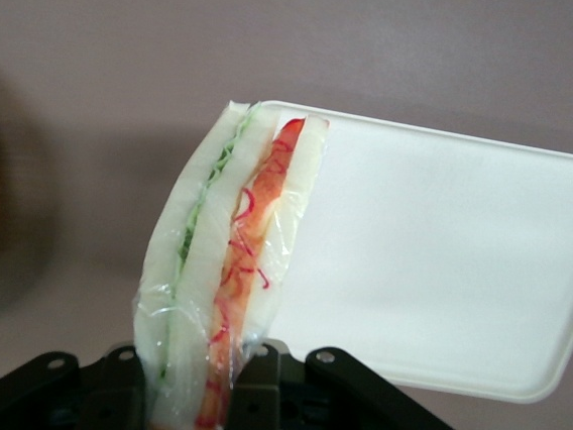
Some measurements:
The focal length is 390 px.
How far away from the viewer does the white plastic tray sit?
Roughly 0.393 meters.
